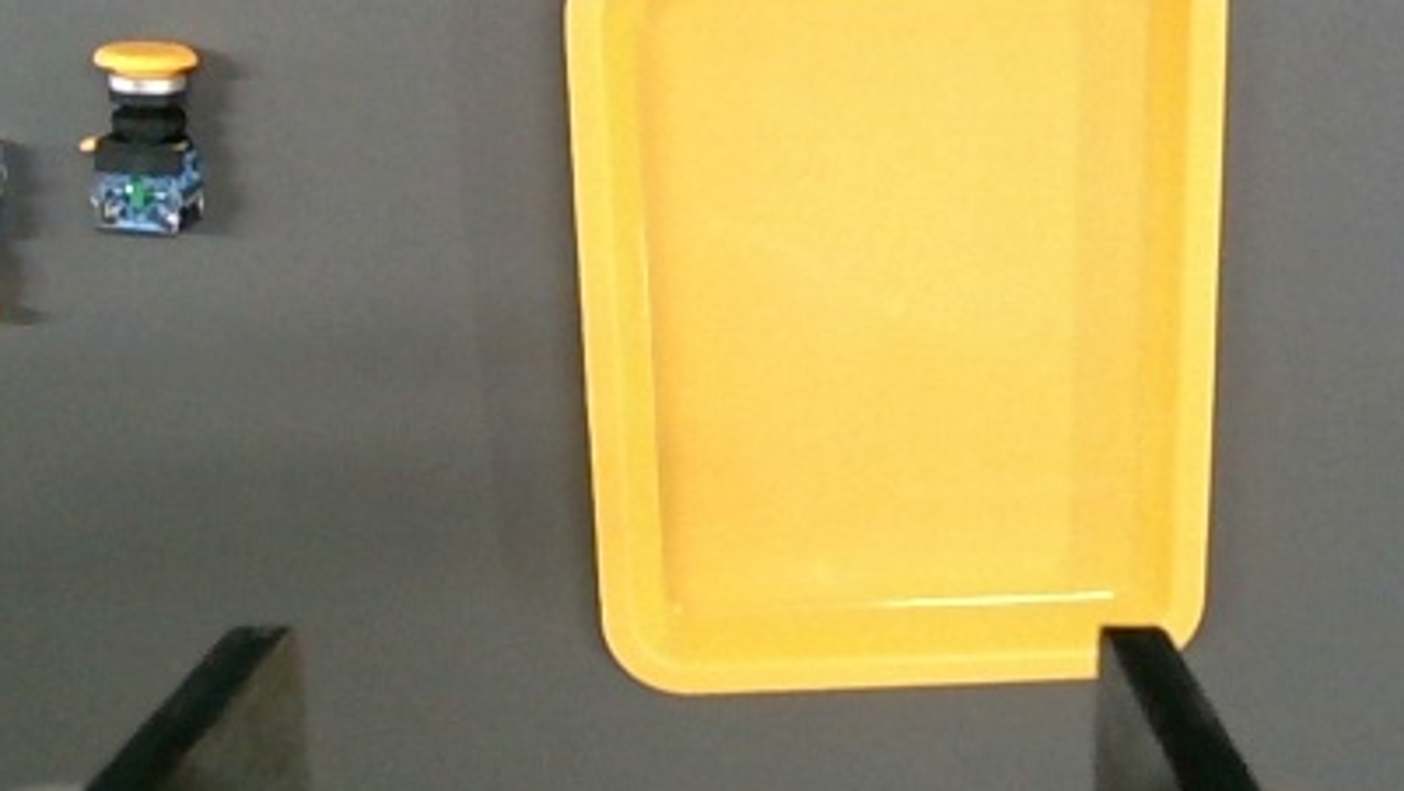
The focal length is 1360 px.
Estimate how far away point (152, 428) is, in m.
0.61
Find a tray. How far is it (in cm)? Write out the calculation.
Pixel: (898, 166)
Edges: (583, 313), (1212, 293)
Span in the image = sqrt((1212 - 583)**2 + (313 - 293)**2) = 629 px
True span ~ 26.4 cm
Distance from the camera = focal length * true span / span in the image = 1360 * 26.4 / 629 = 57.1 cm
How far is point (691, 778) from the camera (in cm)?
64.3
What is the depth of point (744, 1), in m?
0.56
